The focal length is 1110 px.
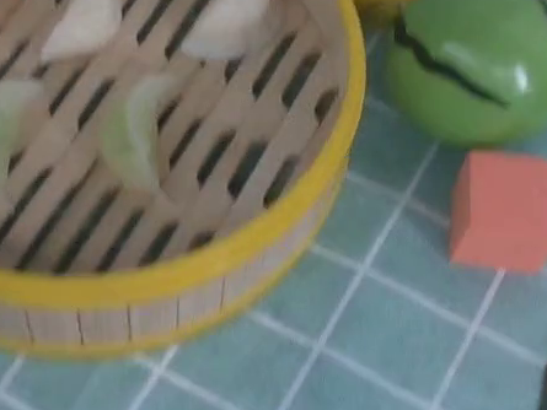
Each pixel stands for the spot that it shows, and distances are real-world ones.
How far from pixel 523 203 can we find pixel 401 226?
0.172ft

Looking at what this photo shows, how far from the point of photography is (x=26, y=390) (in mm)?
423

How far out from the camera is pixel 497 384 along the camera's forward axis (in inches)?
17.55

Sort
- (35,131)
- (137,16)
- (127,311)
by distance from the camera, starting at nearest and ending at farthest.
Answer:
(127,311) < (35,131) < (137,16)

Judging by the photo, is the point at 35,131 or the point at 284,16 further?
the point at 284,16

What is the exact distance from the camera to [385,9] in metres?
0.50

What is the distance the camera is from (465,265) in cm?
46.9

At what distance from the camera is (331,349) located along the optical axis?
0.45 meters

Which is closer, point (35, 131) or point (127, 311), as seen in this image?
point (127, 311)

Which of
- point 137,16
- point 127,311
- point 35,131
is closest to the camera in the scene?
point 127,311

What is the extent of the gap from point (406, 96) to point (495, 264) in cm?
7.8

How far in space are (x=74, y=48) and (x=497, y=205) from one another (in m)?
0.18

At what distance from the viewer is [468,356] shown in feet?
1.48

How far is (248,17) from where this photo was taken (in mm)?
466

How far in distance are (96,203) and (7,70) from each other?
0.236 feet

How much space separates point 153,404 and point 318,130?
4.96 inches

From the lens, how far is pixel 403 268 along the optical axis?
1.526 feet

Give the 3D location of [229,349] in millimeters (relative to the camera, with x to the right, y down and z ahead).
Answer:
(-18, 57, 440)

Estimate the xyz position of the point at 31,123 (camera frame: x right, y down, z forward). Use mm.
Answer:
(-97, -33, 438)

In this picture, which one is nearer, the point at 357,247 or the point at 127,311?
the point at 127,311

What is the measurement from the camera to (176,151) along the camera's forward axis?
17.44 inches

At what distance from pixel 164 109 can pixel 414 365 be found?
14.2 cm

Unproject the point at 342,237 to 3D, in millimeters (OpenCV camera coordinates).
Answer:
(28, 14, 469)
